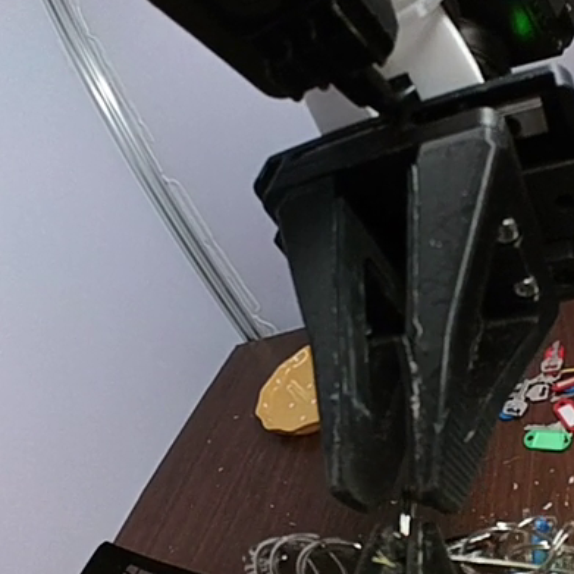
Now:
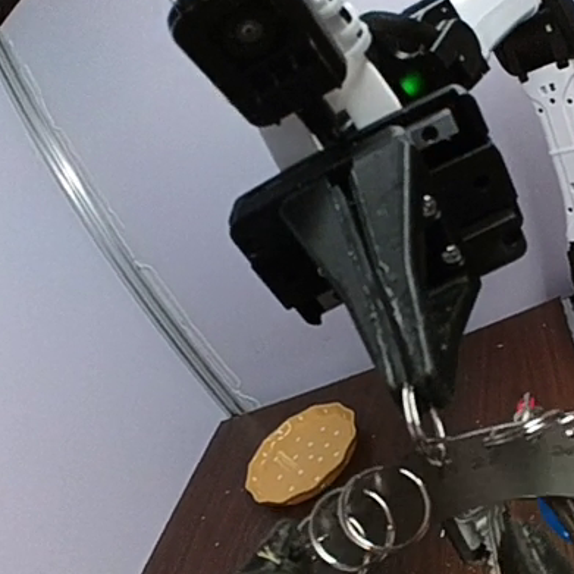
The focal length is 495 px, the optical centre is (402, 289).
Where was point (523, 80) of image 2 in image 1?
out of view
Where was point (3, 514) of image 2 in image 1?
[5, 424]
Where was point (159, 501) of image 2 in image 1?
[165, 421]
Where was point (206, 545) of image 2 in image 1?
[209, 469]
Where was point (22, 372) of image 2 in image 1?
[37, 280]
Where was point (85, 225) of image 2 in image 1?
[114, 136]
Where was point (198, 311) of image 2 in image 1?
[223, 231]
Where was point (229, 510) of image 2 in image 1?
[237, 435]
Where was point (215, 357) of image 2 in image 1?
[236, 279]
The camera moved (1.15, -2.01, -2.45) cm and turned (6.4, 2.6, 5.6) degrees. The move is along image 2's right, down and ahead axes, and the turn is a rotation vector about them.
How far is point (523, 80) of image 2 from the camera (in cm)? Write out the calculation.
In image 1: out of view, so can't triangulate
Depth by eye ~ 45.9 cm
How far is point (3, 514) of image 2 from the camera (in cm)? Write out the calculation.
In image 1: (5, 424)
Lens distortion: too large to triangulate
Depth by eye ~ 47.3 cm
